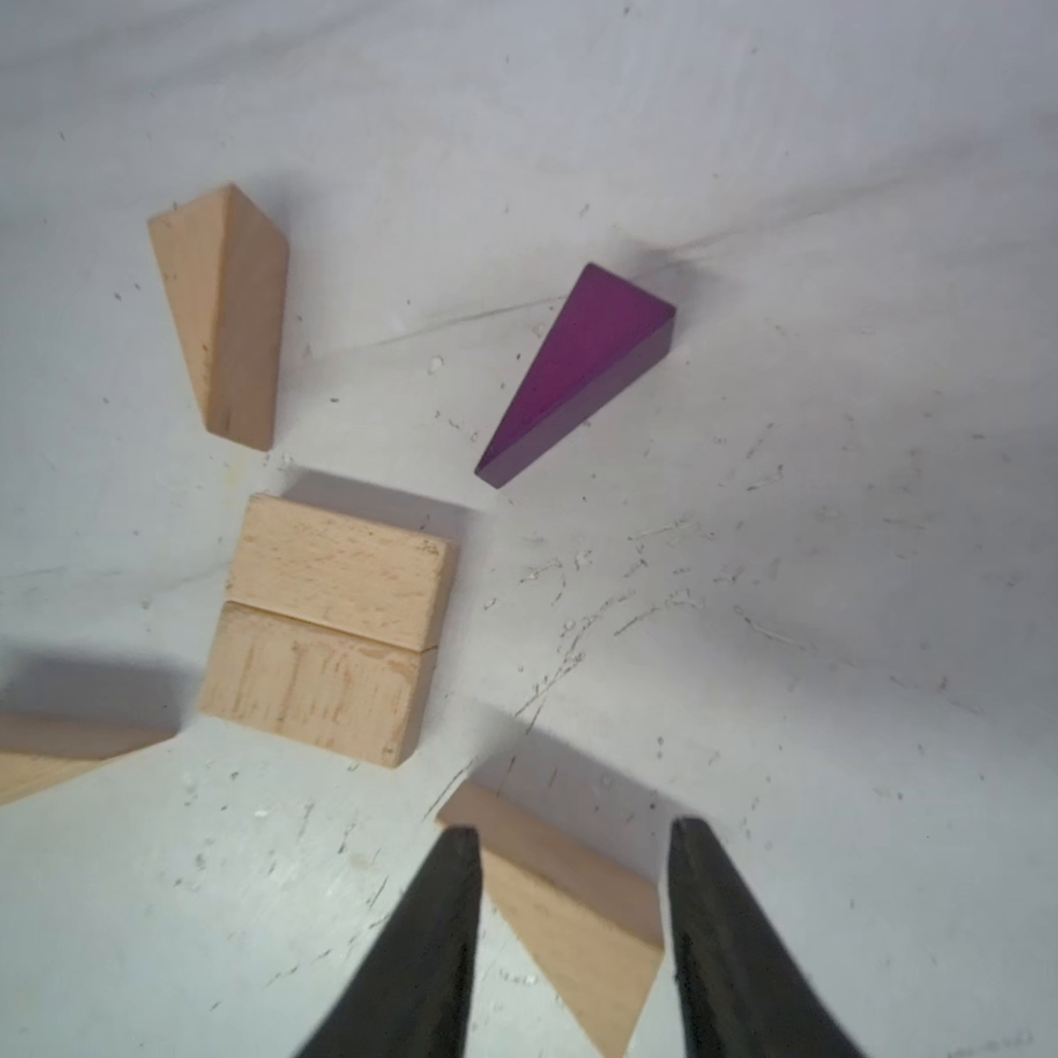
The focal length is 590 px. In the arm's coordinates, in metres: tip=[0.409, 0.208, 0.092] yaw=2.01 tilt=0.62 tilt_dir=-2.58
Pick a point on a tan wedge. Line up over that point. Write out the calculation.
Tan wedge: pixel (576, 907)
Going straight down, the gripper lands at: (596, 751)
Offset right in the picture ~ -0.003 m
Offset up in the picture ~ -0.027 m
Picture right, in the arm's axes = (cos(yaw), sin(yaw)) = (cos(2.01), sin(2.01)) = (-0.425, 0.905)
Picture up, in the arm's axes = (-sin(yaw), cos(yaw)) = (-0.905, -0.425)
Move = offset right * picture right + offset up * picture up = -0.003 * (-0.425, 0.905) + (-0.027) * (-0.905, -0.425) = (0.026, 0.009) m
Target = tip + move = (0.409, 0.208) + (0.026, 0.009) = (0.435, 0.217) m
Distance to move = sqrt(0.026**2 + 0.009**2) = 0.028 m
Already lined up (within 0.02 m)? 0.028 >= 0.02, so no
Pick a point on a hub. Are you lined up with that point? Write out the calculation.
Hub: pixel (328, 622)
Going straight down, the gripper lands at: (596, 751)
Offset right in the picture ~ -0.075 m
Offset up in the picture ~ 0.034 m
Picture right, in the arm's axes = (cos(yaw), sin(yaw)) = (cos(2.01), sin(2.01)) = (-0.425, 0.905)
Picture up, in the arm's axes = (-sin(yaw), cos(yaw)) = (-0.905, -0.425)
Move = offset right * picture right + offset up * picture up = -0.075 * (-0.425, 0.905) + 0.034 * (-0.905, -0.425) = (0.001, -0.082) m
Target = tip + move = (0.409, 0.208) + (0.001, -0.082) = (0.410, 0.126) m
Distance to move = sqrt(0.001**2 + (-0.082)**2) = 0.082 m
Lined up (within 0.02 m)? 0.082 >= 0.02, so no
